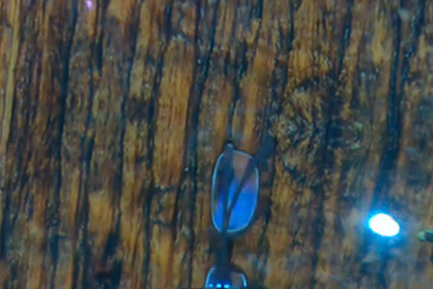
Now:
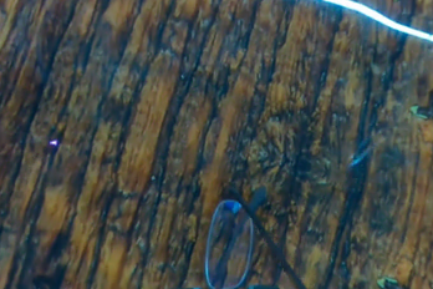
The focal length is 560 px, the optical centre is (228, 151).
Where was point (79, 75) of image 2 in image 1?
[96, 79]
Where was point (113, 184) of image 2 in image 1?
[150, 181]
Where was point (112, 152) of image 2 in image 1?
[143, 150]
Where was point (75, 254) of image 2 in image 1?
[127, 249]
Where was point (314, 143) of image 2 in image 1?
[343, 108]
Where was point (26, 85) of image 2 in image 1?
[48, 98]
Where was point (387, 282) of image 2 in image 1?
[427, 233]
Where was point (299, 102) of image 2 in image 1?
[323, 67]
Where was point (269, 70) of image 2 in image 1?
[288, 37]
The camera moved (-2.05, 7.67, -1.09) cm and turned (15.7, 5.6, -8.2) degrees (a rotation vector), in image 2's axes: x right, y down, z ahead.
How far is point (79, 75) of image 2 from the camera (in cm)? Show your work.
Match in image 1: (96, 79)
Lens distortion: small
Corrected for the turn = (96, 79) rotated by (-15.7, -5.6, 8.2) degrees = (38, 210)
Parallax in y = 210 - 75 = 135 px
Pixels from centre = 210 - 151 = 59 px
Depth = (focal length · move down - pixels from centre · move ahead) / parallax = (560 · 7.67 - 59 · (-1.09)) / 135 = (4295.2 - (-64.31)) / 135 = 4359.51 / 135 = 32.3 cm
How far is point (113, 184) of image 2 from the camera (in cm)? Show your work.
Match in image 1: (150, 181)
Lens distortion: small
Corrected for the turn = (150, 181) rotated by (-15.7, -5.6, 8.2) degrees = (72, 326)
Parallax in y = 326 - 184 = 142 px
Pixels from centre = 326 - 151 = 175 px
Depth = (focal length · move down - pixels from centre · move ahead) / parallax = (560 · 7.67 - 175 · (-1.09)) / 142 = (4295.2 - (-190.75)) / 142 = 4485.95 / 142 = 31.6 cm
